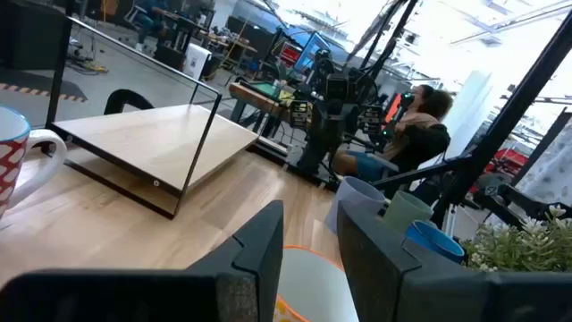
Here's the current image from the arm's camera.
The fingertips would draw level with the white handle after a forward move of 14.5 cm.
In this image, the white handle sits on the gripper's left.
